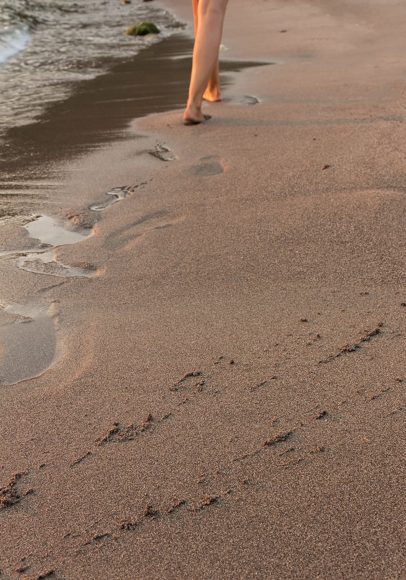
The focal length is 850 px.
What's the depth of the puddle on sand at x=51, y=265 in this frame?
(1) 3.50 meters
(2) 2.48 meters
(1)
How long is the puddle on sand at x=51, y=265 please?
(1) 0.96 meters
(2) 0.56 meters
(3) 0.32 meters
(3)
